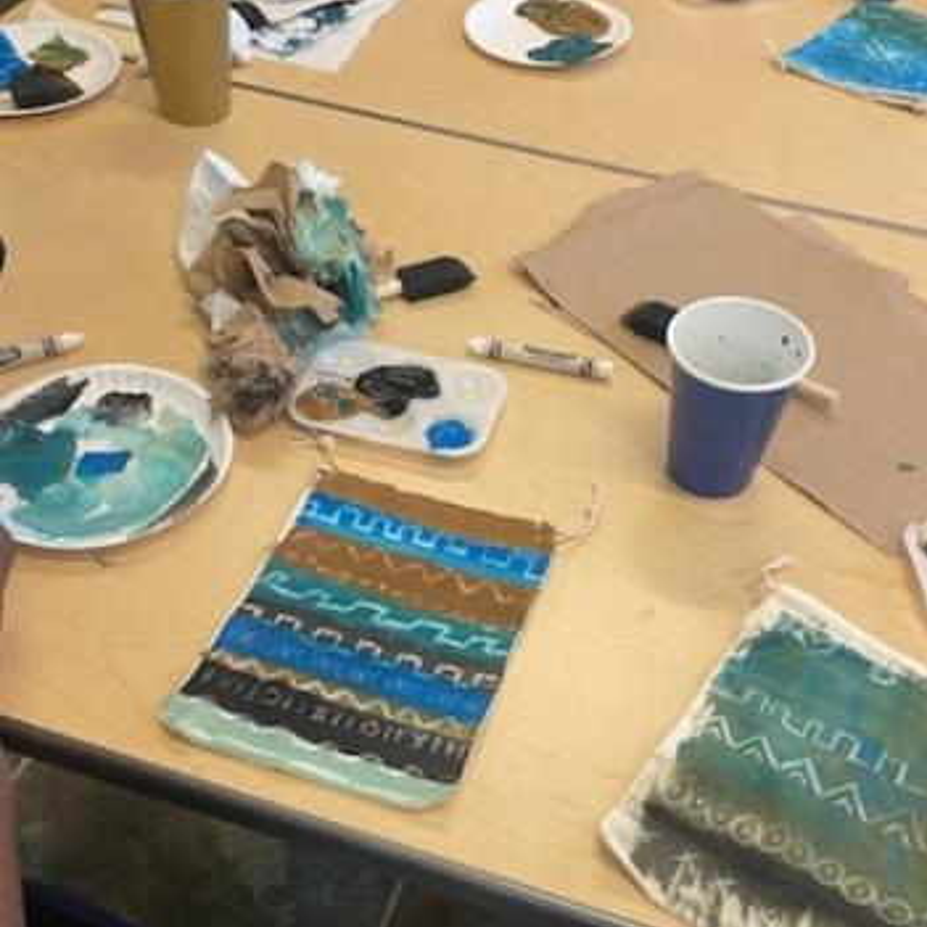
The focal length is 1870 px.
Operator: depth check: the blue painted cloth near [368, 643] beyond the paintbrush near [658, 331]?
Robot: No
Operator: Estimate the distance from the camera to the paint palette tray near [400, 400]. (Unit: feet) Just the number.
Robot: 4.2
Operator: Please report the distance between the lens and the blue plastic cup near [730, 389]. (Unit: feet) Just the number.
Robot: 3.8
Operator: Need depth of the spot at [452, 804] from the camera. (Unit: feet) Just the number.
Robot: 3.5
